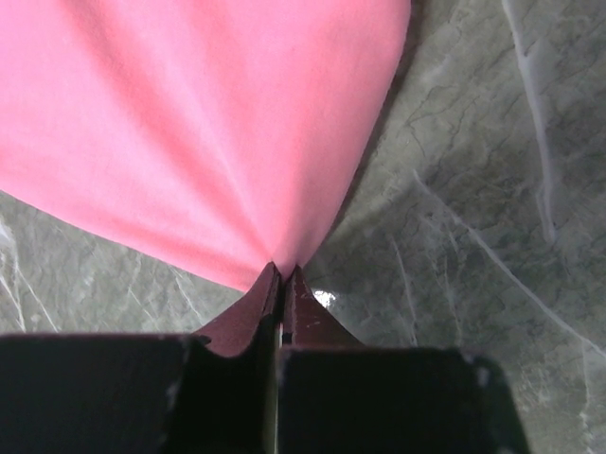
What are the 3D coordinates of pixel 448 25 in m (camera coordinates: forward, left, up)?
(0.110, -0.044, 0.061)

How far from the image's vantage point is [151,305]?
0.611 ft

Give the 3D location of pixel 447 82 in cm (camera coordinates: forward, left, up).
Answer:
(11.5, -4.6, 4.6)

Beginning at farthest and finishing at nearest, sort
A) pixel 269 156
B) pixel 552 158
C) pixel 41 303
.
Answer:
pixel 41 303
pixel 269 156
pixel 552 158

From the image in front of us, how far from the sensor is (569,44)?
4.04 inches

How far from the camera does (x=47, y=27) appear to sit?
0.472 feet

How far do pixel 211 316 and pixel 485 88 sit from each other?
145 mm

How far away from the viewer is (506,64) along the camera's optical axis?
109 mm

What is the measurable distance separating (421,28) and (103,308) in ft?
0.647

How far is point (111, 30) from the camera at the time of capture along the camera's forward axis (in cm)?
13.8

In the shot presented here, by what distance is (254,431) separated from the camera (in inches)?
2.69

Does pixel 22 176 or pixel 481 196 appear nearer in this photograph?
pixel 481 196

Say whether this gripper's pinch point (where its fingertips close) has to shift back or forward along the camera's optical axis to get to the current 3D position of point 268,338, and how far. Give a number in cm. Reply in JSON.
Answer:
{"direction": "back", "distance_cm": 7.0}

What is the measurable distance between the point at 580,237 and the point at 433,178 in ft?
0.162

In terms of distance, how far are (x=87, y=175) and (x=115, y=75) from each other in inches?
1.88

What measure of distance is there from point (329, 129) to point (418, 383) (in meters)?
0.105

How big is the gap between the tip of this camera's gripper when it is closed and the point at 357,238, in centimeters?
3.2

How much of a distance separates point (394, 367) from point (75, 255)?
205 millimetres

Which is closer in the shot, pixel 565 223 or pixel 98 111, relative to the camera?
pixel 565 223

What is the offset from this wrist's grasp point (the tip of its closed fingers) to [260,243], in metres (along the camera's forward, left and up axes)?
(0.000, 0.010, 0.012)

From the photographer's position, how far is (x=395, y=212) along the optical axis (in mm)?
133

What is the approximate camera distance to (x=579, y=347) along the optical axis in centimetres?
12.7

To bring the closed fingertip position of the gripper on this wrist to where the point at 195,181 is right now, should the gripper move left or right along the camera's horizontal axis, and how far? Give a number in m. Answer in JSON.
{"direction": "left", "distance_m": 0.037}

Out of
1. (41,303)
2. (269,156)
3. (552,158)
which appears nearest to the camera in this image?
(552,158)

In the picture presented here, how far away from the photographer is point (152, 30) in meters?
0.134

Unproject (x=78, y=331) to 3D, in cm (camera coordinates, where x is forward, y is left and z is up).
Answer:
(21.2, 12.9, -5.9)

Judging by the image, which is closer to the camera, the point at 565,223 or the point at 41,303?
the point at 565,223
